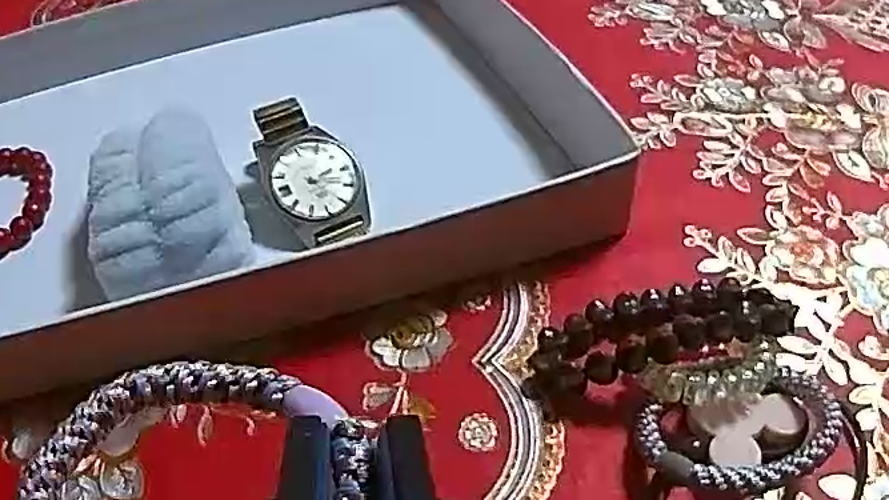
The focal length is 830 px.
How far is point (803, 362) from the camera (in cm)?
22.5
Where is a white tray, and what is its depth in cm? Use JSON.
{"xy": [485, 144], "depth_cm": 32.5}
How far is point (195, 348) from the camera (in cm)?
25.7
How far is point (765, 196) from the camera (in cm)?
28.5
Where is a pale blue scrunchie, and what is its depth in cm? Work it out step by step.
Pixel: (167, 216)
Edge pixels: (88, 220), (230, 180)
Size in the image = √((230 − 88)² + (220 − 180)²) = 148 px
Real size ≈ 4.9 cm
Distance = focal length × real size ÷ size in the image = 830 × 4.9 ÷ 148 = 27.5 cm
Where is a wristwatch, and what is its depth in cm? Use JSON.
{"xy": [308, 174], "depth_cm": 29.1}
